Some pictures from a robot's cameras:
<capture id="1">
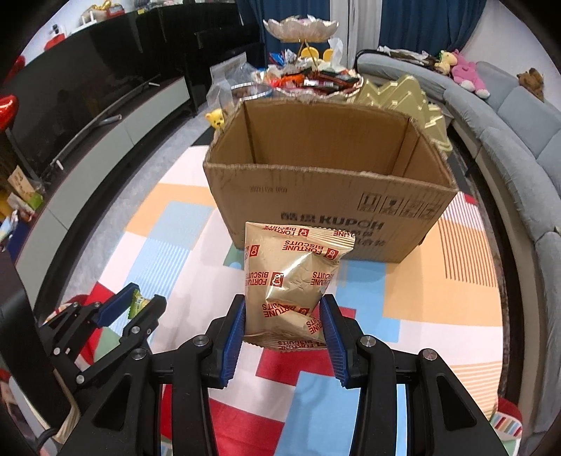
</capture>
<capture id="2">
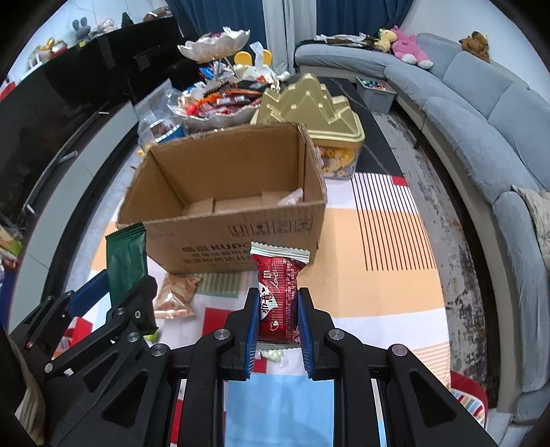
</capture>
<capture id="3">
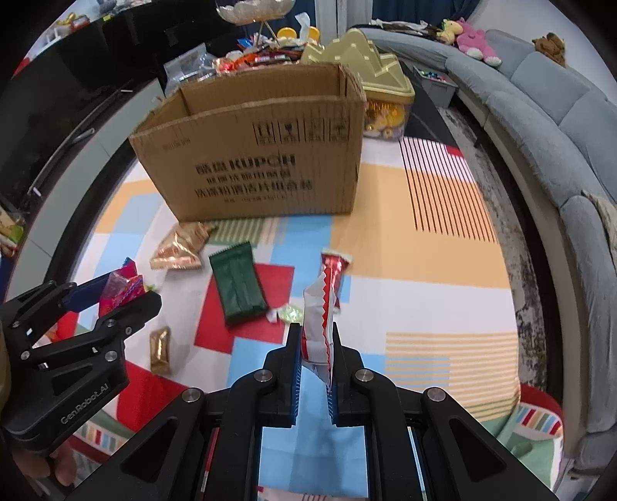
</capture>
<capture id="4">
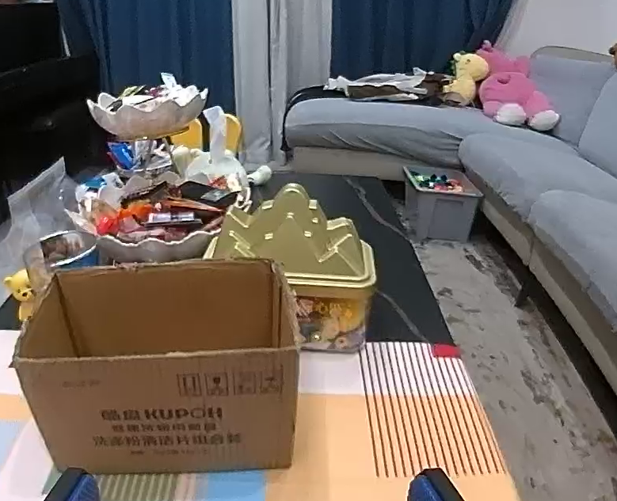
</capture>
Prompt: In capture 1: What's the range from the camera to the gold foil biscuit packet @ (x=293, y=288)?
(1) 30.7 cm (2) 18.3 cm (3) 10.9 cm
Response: 3

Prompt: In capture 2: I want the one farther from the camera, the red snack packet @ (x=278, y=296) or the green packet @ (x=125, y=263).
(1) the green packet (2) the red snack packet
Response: 1

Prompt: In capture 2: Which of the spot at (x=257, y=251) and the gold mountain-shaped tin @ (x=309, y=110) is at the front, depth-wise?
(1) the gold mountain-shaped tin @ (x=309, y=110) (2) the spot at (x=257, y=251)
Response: 2

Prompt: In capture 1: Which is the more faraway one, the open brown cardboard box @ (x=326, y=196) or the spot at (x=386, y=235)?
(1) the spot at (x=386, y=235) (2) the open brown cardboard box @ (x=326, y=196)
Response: 1

